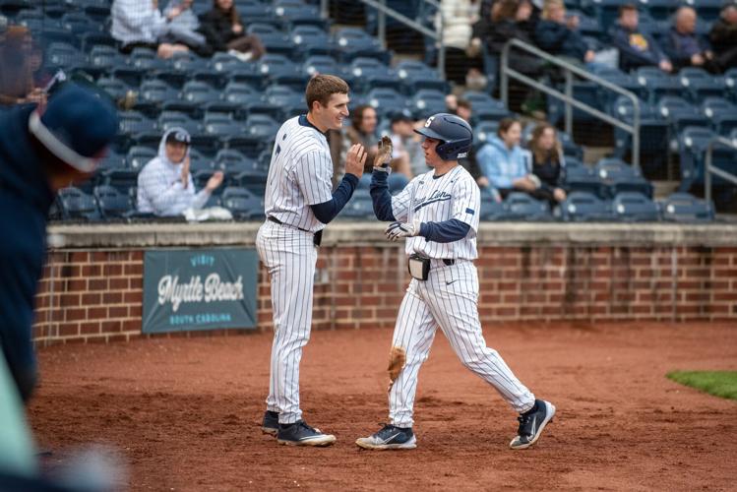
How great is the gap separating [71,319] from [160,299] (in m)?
0.89

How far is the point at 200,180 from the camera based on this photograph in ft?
38.8

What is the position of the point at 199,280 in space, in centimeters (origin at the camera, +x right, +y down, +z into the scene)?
(-162, 34, 1127)

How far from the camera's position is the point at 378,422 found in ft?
24.8

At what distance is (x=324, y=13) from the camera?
51.0ft

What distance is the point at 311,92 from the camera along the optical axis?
267 inches

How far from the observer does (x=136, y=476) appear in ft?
19.2

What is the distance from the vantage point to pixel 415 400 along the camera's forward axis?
8469 mm

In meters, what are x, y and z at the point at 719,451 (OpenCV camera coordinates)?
(2.06, 1.20, 6.88)

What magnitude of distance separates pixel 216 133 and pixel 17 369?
9.45m

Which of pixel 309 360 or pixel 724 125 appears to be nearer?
pixel 309 360

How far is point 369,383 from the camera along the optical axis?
9.26 metres

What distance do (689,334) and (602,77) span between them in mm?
4602

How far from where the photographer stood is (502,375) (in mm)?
6660

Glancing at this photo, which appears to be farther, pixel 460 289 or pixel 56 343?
pixel 56 343

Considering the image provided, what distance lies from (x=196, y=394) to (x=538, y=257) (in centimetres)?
527

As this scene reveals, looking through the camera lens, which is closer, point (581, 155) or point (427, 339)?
point (427, 339)

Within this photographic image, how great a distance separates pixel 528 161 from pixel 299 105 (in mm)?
2655

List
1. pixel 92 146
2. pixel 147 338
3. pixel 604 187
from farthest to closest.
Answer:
pixel 604 187 > pixel 147 338 > pixel 92 146

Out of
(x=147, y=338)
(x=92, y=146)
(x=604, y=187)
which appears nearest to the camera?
(x=92, y=146)

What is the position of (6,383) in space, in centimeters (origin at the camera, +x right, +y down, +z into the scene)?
(-73, 28, 238)

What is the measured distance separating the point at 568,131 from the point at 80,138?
1232cm

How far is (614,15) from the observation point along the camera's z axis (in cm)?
1747
